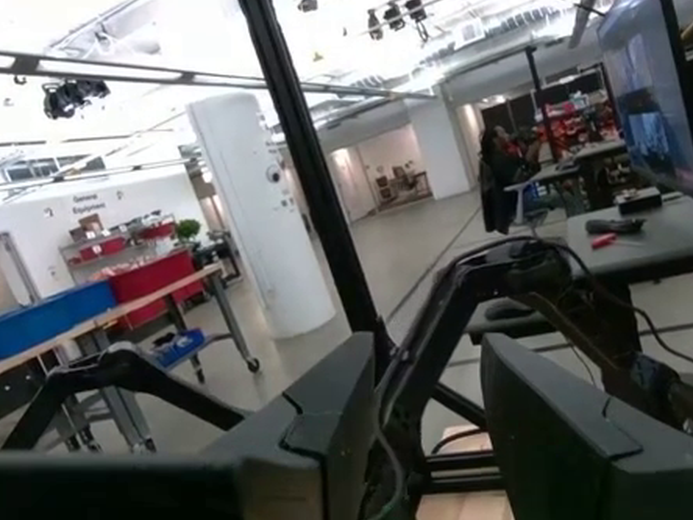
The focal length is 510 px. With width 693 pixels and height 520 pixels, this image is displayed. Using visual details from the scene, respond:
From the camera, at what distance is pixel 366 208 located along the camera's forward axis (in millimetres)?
6083

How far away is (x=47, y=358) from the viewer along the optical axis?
3.106 meters

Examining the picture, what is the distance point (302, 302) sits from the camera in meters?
4.910

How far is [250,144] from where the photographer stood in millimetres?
4714

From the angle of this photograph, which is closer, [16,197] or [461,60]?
[16,197]

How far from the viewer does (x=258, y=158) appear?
15.592 feet

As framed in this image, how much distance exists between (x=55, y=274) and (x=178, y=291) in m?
2.065

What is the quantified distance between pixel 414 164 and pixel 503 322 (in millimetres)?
5037

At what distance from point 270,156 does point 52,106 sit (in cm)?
180.7

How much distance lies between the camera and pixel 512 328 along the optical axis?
1.177 metres

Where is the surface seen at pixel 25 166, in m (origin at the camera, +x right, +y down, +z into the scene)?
(-3.073, -0.900, 5.092)

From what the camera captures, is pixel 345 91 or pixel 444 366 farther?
pixel 345 91

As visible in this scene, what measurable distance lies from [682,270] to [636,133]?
0.392 m

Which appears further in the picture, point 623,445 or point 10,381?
point 10,381

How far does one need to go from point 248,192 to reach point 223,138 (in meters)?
0.523

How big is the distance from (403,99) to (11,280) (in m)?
4.437

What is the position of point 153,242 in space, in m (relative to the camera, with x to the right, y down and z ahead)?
(-1.995, -0.178, 5.444)

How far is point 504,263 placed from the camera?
0.491 m

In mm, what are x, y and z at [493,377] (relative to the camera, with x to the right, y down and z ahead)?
(28, 22, 94)

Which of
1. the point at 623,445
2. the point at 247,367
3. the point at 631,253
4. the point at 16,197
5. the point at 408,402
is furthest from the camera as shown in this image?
the point at 16,197

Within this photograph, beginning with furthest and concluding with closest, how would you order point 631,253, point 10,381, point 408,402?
point 10,381
point 631,253
point 408,402

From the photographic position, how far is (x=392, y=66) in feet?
18.433

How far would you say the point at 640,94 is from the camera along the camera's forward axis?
3.526 ft
